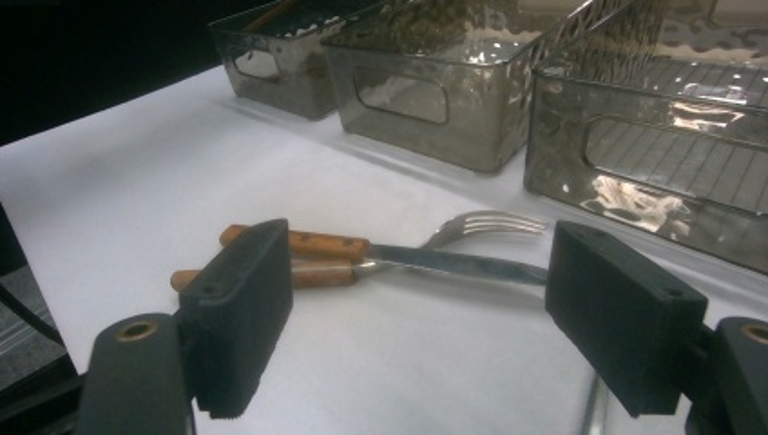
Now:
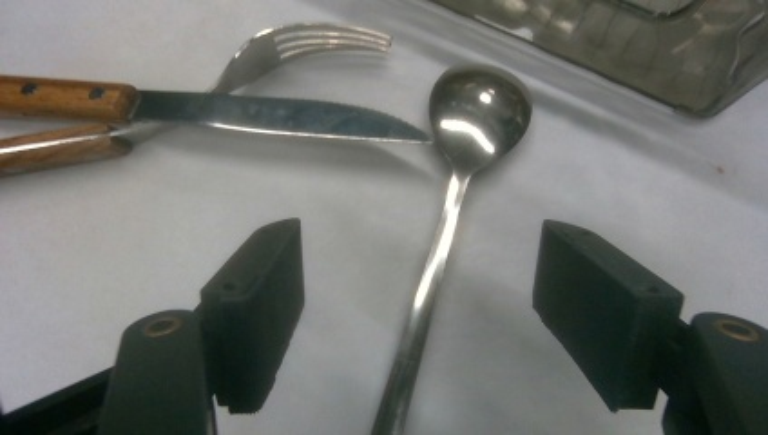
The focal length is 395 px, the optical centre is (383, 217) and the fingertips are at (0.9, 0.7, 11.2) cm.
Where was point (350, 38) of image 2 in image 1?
[516, 223]
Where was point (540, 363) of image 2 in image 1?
out of view
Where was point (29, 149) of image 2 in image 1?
[302, 271]
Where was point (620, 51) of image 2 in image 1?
[737, 243]
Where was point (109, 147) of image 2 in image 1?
[349, 276]
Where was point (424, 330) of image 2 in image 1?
out of view
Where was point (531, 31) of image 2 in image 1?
[652, 226]
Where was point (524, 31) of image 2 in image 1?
[645, 224]
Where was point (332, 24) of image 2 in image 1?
[504, 213]
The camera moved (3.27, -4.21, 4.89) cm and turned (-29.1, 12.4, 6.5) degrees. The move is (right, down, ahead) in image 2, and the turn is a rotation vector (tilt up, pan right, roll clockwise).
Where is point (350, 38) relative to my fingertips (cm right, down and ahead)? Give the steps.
In image 1: (516, 223)
Lens distortion: small
With the camera's turn undone = (516, 223) rotated by (29.1, -12.4, -6.5) degrees = (424, -2)
Parallax in x = 424 - 350 = 74 px
Pixels from centre = 424 - 383 = 41 px
Depth = (focal length · move right - pixels from centre · move ahead) / parallax = (395 · 3.27 - 41 · 4.89) / 74 = (1291.65 - 200.49) / 74 = 1091.16 / 74 = 14.7 cm
Right of the camera = (x - centre x) · depth / focal length = (350 - 383) · 14.7 / 395 = -1.2 cm
Down from the camera = (y - centre y) · depth / focal length = (38 - 217) · 14.7 / 395 = -6.7 cm
Offset = (right, down, depth) - fingertips = (-1.2, -6.7, 14.7) - (0.9, 0.7, 11.2) = (-2.1, -7.4, 3.5) cm
Would closing now pinch that exact spot? no
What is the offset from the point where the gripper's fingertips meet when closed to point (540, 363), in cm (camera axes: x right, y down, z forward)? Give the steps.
In image 1: out of view, so can't triangulate
Depth ≈ 11.9 cm
Right of the camera = (x - centre x) · depth / focal length = (540 - 383) · 11.9 / 395 = 4.7 cm
Down from the camera = (y - centre y) · depth / focal length = (363 - 217) · 11.9 / 395 = 4.4 cm
Offset = (right, down, depth) - fingertips = (4.7, 4.4, 11.9) - (0.9, 0.7, 11.2) = (3.8, 3.7, 0.7) cm
Would closing now pinch that exact spot? no
